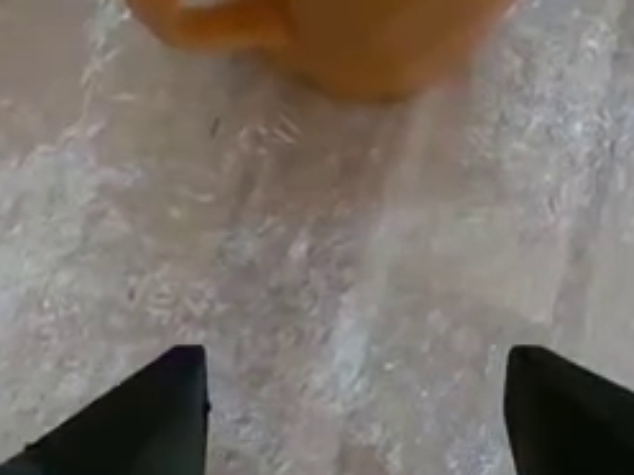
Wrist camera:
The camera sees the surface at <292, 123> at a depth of 22 cm.
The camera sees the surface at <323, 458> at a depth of 20 cm.
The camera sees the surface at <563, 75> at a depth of 24 cm.
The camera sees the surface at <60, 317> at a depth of 20 cm.
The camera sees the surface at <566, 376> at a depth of 10 cm.
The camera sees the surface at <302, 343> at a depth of 21 cm.
